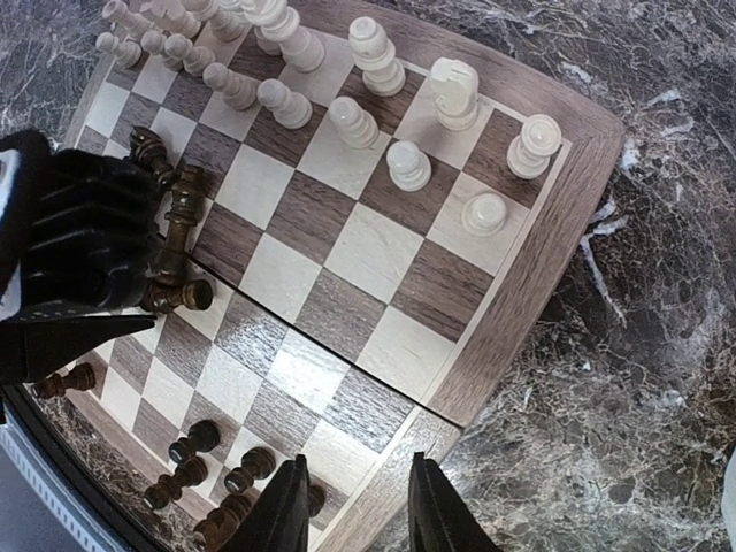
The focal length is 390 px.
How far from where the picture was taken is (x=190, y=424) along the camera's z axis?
0.605 feet

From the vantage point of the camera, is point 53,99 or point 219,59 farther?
point 53,99

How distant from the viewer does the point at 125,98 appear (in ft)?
0.61

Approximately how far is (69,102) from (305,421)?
295 mm

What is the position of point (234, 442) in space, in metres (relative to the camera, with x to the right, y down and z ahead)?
(-0.061, 0.082, 0.178)

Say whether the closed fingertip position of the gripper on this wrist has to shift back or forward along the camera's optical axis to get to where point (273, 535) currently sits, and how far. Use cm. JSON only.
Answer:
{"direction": "back", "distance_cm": 3.1}

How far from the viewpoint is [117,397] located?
0.651 ft

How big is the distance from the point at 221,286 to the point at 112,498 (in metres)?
0.24

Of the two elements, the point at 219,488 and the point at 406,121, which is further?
the point at 219,488

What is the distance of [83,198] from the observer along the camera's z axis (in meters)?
0.06

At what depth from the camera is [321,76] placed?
15.6 centimetres

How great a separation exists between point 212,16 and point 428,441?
0.21m

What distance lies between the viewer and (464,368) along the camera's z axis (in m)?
0.15

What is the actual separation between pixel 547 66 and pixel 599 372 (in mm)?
146

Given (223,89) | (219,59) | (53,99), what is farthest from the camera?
(53,99)

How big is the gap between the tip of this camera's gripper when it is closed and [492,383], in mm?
75

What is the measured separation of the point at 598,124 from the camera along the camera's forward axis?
0.13 meters

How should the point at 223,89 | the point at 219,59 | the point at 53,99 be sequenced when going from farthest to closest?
1. the point at 53,99
2. the point at 219,59
3. the point at 223,89

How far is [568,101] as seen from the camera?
0.13 m

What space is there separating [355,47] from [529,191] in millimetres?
82

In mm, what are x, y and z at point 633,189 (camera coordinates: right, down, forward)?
(127, -40, 148)

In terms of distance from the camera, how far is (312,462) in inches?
6.58

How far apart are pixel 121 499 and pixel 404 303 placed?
11.08 inches

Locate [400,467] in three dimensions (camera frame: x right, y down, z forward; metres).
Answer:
(0.019, 0.082, 0.156)

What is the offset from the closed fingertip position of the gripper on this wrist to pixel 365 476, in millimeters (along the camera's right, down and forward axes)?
(3, 37, 67)

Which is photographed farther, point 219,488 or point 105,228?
point 219,488

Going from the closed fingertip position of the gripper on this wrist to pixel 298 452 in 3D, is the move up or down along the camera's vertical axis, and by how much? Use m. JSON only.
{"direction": "down", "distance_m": 0.029}
